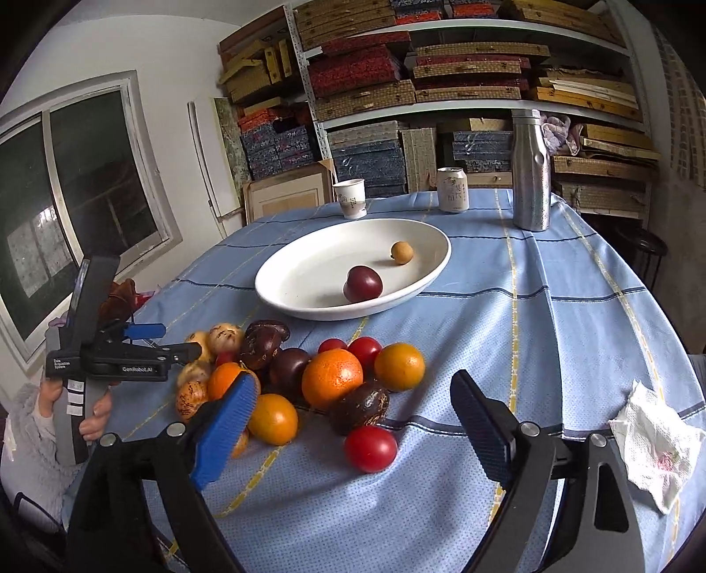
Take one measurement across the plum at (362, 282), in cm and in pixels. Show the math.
Real size: about 3.9 cm
Endpoints: (343, 287), (380, 279)
Apparent size = sqrt((380 - 343)^2 + (287 - 279)^2) = 38 px
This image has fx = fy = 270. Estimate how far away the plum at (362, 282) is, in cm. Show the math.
Depth = focal length * real size / apparent size = 270 * 3.9 / 38 = 27.7 cm
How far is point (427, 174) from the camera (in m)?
1.292
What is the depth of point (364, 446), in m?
0.142
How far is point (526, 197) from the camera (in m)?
0.364
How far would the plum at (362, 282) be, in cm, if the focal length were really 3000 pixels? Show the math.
Depth = focal length * real size / apparent size = 3000 * 3.9 / 38 = 307.9 cm
